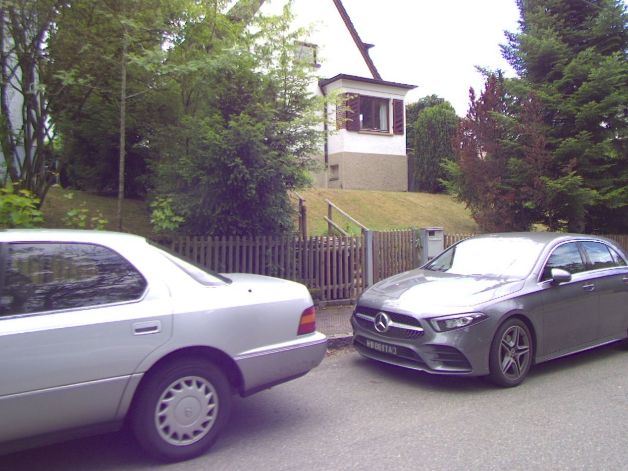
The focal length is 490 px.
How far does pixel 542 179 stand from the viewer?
11.3 metres

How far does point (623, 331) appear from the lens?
20.3ft

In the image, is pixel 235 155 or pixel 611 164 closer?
pixel 235 155

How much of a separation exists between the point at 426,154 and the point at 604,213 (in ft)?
21.3

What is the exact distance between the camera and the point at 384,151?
68.6 ft

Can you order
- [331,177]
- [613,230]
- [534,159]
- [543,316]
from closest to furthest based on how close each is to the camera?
[543,316], [534,159], [613,230], [331,177]

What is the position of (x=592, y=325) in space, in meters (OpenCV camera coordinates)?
(3.15, 0.97, 5.70)

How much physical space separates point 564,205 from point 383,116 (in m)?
10.3

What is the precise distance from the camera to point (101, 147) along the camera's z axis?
40.1 feet

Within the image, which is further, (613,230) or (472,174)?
(613,230)

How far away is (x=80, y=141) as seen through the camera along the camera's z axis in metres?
13.3

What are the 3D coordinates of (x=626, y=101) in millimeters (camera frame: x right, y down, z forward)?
(8022, -3326, 12770)

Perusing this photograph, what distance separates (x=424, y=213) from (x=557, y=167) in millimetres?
4666

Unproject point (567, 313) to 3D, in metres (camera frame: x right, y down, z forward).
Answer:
(2.70, 0.79, 5.35)

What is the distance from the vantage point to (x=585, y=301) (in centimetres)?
555

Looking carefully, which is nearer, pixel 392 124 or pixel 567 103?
pixel 567 103

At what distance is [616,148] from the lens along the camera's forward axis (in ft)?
41.9

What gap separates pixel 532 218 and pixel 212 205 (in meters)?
10.5

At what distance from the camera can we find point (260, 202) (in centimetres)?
720

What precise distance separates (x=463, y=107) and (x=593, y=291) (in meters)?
8.36

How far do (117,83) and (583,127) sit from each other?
35.8 feet

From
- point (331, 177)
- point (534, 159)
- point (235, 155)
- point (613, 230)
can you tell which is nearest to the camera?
point (235, 155)

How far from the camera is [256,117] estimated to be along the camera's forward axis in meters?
7.00
